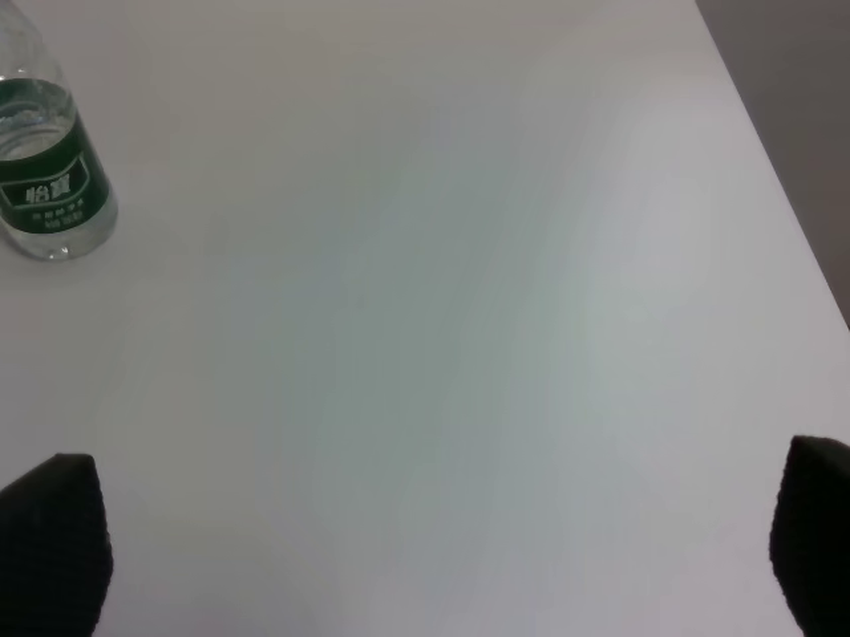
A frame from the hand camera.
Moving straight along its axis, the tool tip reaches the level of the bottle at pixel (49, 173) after 0.284 m.
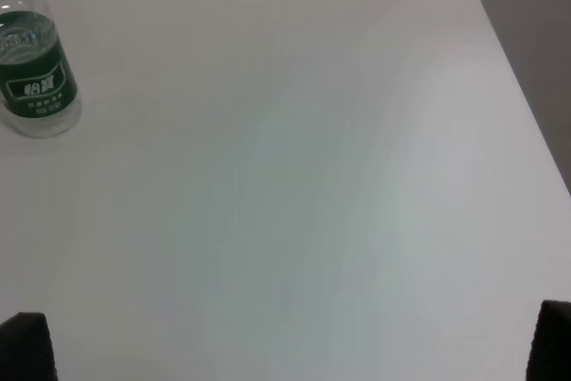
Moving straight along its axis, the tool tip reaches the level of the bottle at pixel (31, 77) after 0.325 m.
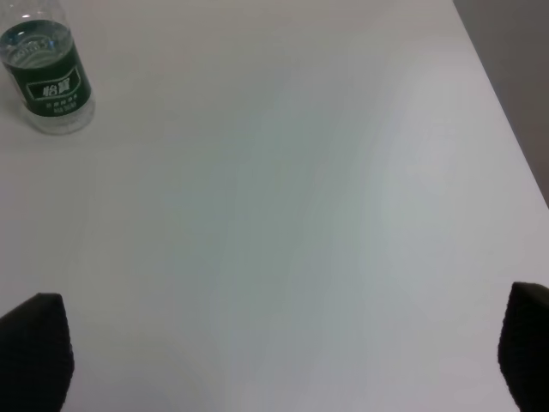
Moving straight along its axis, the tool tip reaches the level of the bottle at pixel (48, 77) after 0.323 m.
